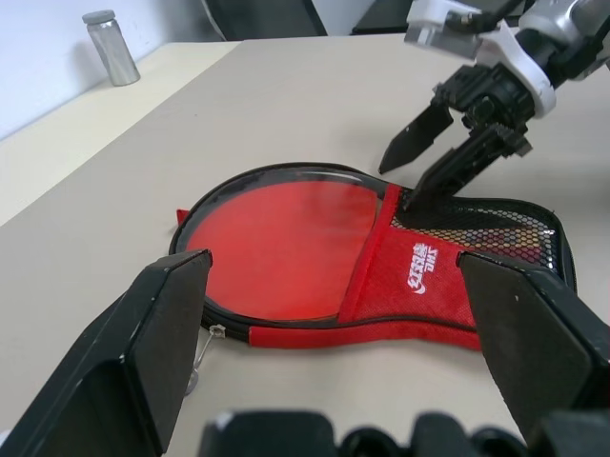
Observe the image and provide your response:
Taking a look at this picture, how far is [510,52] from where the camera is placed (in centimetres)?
23.2

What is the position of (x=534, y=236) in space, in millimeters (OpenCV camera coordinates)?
(154, 4, 254)

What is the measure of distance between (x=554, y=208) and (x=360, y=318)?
181 mm

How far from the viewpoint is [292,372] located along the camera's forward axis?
222mm

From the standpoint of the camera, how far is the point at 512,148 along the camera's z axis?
0.24m

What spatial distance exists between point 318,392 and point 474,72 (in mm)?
233

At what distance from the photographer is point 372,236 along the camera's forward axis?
27.5 cm

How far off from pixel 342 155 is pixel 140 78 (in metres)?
0.49

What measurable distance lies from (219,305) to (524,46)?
0.26m

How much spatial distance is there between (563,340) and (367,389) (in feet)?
0.53

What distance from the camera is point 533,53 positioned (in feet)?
0.79

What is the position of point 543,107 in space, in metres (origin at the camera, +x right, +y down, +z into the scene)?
(0.152, -0.080, 0.239)

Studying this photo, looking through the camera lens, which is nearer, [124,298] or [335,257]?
[124,298]

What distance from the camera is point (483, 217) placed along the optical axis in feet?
0.90

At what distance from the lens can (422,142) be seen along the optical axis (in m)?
0.32

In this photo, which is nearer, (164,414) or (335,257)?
(164,414)

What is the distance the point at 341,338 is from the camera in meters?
0.23

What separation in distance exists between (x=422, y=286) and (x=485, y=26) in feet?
0.55

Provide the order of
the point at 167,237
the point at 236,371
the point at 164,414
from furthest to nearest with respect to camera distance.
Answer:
the point at 167,237 → the point at 236,371 → the point at 164,414

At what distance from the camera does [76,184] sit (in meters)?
0.41

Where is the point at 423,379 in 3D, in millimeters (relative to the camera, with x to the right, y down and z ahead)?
(64, 84, 208)

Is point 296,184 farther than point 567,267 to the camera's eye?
Yes

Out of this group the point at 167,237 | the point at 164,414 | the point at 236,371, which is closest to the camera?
the point at 164,414
